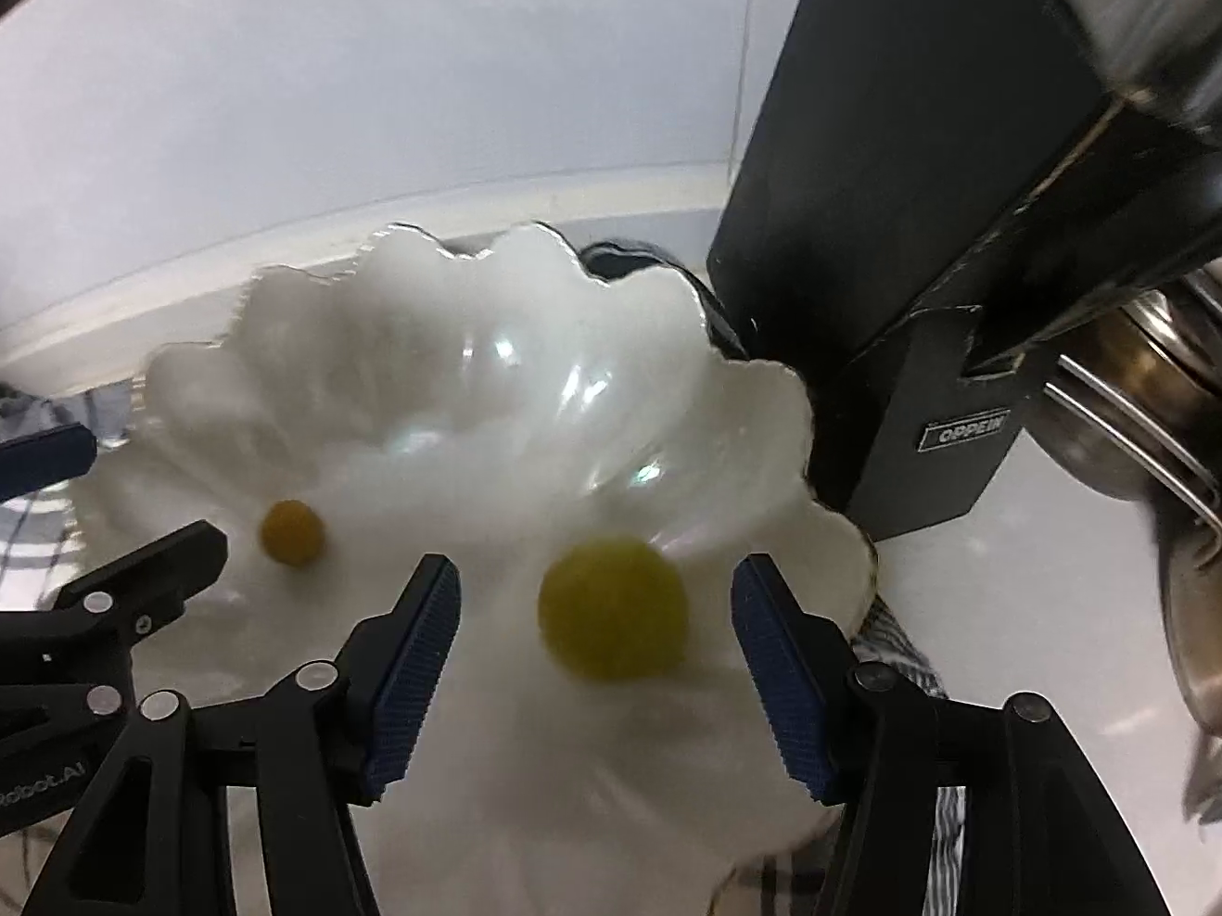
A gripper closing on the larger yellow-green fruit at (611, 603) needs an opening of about 45 mm.
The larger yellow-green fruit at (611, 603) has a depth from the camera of 154 mm.
